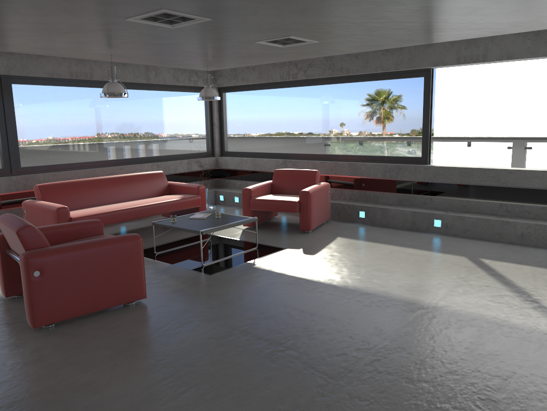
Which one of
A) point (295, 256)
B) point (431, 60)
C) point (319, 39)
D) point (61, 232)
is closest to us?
point (61, 232)

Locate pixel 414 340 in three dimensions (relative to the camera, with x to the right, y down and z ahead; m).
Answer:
(1.09, 1.04, 3.67)

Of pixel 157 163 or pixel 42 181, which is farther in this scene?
pixel 157 163

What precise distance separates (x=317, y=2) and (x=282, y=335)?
2.71 meters

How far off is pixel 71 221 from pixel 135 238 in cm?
229

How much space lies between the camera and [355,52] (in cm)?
671

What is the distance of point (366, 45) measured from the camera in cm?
612

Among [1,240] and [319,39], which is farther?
[319,39]

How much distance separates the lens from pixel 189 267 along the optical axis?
5.68 meters

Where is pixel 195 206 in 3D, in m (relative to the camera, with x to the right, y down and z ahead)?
(-1.28, 0.01, 7.82)

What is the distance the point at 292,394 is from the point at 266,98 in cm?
736

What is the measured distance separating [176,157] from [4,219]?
18.0 ft

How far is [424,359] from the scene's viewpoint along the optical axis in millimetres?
3368

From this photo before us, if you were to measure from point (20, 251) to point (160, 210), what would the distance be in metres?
3.08

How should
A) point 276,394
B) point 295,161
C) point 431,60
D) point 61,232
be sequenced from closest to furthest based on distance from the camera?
point 276,394 → point 61,232 → point 431,60 → point 295,161

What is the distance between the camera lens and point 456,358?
3.37m

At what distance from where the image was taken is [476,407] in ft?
9.18

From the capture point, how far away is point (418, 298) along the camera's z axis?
4519 mm

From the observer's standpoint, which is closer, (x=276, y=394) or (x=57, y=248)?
(x=276, y=394)

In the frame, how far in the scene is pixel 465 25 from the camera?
4.96m

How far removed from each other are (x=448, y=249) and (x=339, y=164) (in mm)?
2848

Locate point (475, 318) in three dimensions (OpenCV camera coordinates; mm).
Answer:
(1725, 964, 4043)

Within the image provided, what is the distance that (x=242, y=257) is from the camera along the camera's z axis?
6.04 meters
